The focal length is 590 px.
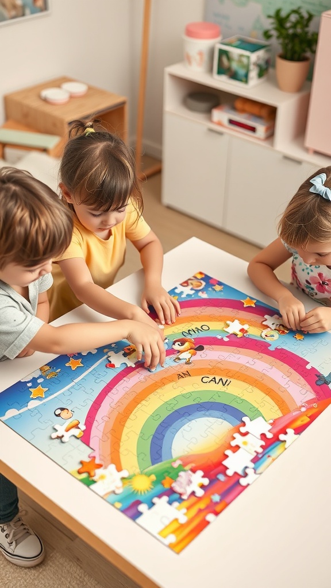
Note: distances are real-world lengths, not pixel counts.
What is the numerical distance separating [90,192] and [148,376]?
0.43 meters

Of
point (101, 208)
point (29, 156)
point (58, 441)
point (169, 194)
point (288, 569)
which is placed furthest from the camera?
point (169, 194)

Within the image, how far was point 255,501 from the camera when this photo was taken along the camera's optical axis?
978 mm

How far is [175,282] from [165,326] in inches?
6.9

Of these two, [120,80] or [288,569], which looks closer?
[288,569]

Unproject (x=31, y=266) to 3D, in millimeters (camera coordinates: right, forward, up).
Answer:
(-244, 1071, 51)

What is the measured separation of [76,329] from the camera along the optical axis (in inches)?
47.6

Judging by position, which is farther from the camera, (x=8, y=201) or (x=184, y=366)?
(x=184, y=366)

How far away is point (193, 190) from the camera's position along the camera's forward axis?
9.64 ft

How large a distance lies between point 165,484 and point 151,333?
355 millimetres

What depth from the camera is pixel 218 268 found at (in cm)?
154

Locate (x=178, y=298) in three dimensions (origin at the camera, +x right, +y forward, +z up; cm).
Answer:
(3, 142, -1)

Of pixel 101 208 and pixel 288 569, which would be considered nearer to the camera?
pixel 288 569

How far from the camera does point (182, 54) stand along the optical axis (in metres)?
3.13

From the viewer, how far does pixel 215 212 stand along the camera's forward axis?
2904mm

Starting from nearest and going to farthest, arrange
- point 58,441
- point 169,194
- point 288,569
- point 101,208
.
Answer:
1. point 288,569
2. point 58,441
3. point 101,208
4. point 169,194

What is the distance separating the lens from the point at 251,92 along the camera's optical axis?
2.52 metres

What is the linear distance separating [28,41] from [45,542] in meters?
2.27

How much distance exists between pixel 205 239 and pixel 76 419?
1.89 m

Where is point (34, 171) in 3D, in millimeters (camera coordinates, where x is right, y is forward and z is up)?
(-562, 2520, 525)

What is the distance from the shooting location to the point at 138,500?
959 millimetres

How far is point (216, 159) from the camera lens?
275 centimetres

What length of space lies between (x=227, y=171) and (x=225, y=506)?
2.01 m
